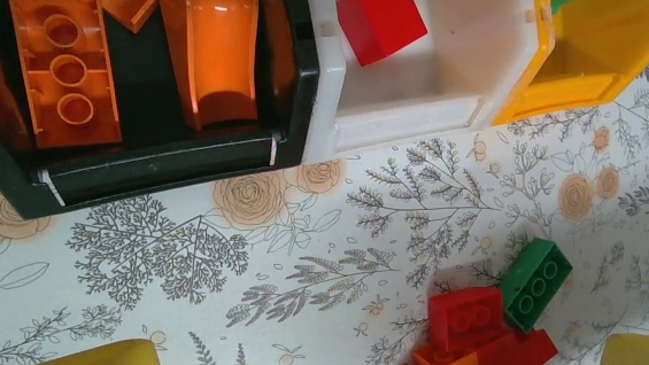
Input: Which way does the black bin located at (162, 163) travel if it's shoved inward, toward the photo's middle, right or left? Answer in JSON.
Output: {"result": "right"}
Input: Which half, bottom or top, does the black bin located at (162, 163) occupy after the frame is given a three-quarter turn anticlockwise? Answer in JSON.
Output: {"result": "top"}
